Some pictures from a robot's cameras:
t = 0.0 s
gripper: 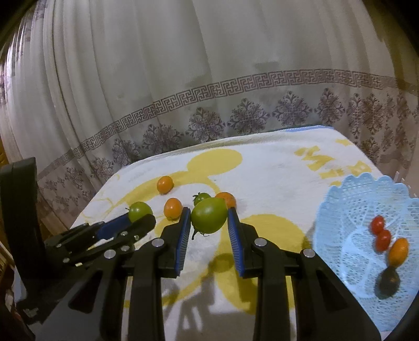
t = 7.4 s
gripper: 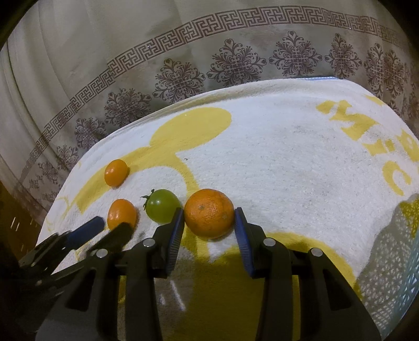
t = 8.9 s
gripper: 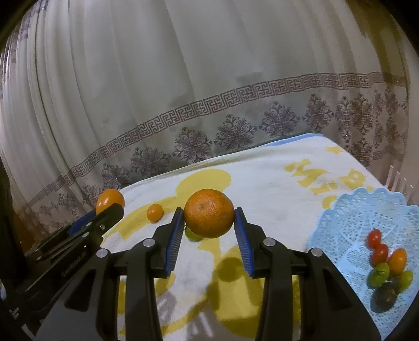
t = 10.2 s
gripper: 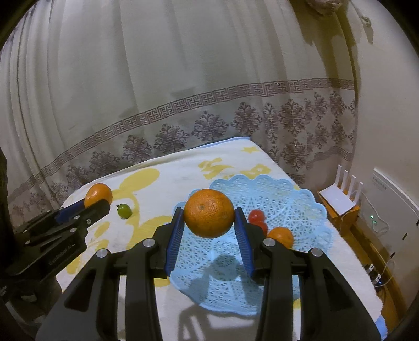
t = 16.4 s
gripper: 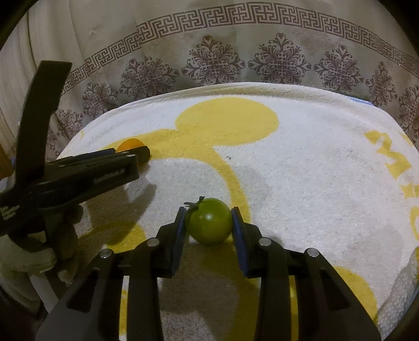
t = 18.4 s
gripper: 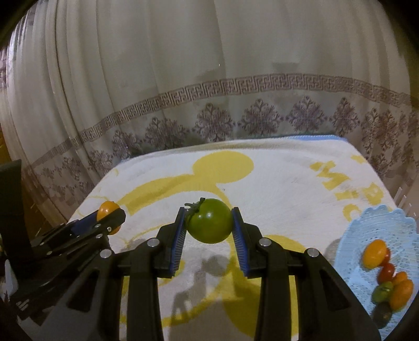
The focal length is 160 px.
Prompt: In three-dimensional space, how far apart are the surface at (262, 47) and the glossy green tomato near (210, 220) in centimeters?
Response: 46.2

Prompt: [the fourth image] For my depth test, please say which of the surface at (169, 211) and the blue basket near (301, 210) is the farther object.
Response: surface at (169, 211)

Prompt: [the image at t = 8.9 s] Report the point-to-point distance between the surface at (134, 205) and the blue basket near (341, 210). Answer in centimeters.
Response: 47.5

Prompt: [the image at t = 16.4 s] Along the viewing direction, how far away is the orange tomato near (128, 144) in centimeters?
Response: 17.4

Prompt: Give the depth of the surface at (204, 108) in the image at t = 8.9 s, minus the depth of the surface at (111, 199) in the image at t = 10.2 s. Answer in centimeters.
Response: 30.0

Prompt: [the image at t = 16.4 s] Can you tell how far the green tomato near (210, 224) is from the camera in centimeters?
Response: 10.0

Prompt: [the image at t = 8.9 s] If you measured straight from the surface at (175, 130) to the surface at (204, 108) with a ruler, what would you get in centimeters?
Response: 12.2

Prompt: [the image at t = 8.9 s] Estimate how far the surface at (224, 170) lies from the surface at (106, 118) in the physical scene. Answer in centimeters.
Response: 45.8

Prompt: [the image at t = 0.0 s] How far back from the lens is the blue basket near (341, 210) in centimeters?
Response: 15.4

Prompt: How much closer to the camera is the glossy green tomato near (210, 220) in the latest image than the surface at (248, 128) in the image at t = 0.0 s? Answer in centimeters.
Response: 43.1

